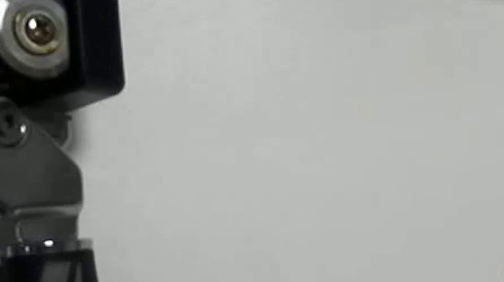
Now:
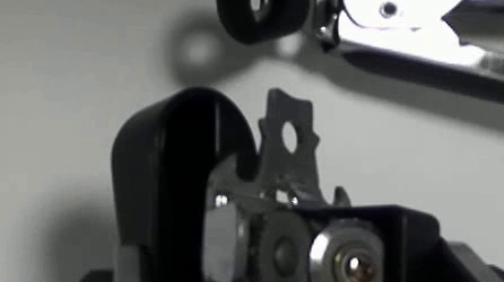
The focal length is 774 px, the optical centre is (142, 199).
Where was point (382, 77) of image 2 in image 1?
out of view
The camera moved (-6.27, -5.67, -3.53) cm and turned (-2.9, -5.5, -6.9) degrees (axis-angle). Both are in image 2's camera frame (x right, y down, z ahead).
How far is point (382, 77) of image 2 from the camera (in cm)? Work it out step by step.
Match in image 1: out of view, so can't triangulate
Depth by eye ≈ 22.8 cm
